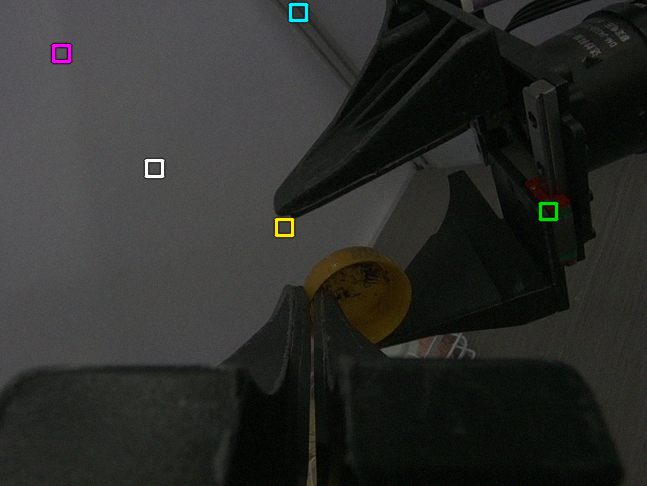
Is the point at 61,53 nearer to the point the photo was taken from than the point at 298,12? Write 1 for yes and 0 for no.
1
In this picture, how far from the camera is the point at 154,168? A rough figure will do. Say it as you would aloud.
six hundred forty-five millimetres
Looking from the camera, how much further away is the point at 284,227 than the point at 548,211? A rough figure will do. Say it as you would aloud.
six hundred twenty-six millimetres
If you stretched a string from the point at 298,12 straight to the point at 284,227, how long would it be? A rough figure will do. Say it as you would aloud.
three hundred eighty-eight millimetres
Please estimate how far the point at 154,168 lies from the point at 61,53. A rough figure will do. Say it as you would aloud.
one hundred ninety-four millimetres
